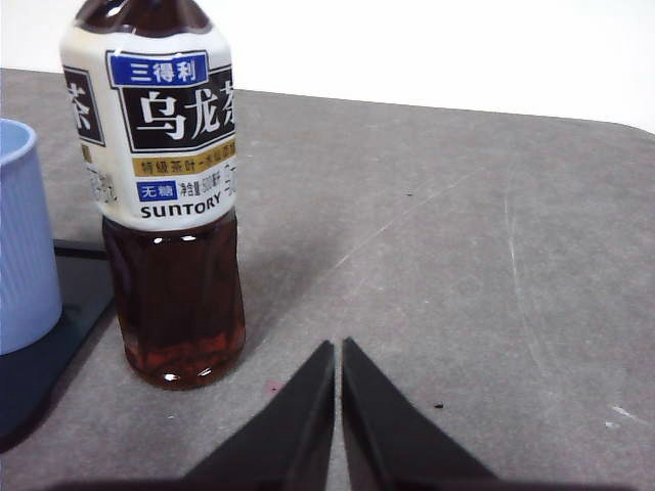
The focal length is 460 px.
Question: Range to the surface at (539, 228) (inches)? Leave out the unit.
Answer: 16.4

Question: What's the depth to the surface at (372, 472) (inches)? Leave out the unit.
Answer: 3.2

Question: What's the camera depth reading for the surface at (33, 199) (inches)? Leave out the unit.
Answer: 8.9

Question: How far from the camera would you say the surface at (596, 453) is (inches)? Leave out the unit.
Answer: 9.2

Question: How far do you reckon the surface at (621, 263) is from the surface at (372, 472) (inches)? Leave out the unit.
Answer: 14.8

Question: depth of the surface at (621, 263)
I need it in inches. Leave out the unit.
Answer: 15.0

